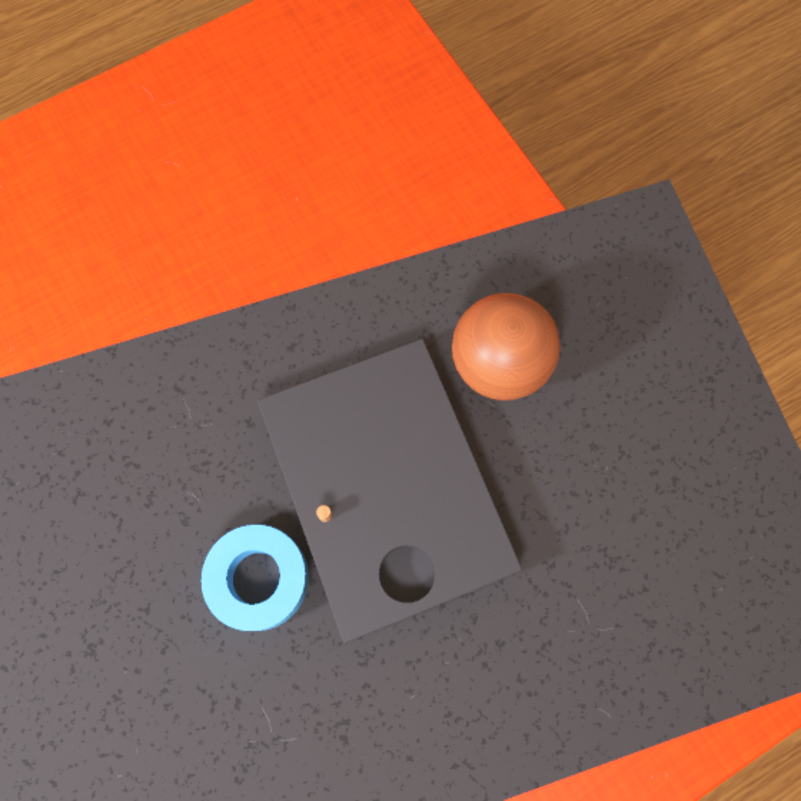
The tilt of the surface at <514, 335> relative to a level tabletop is 8 degrees.
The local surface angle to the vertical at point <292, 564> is 90 degrees.
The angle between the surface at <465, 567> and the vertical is 90 degrees.
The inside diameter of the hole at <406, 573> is 3 centimetres.
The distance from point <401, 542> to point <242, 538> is 10 centimetres.
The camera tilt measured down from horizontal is 74 degrees.
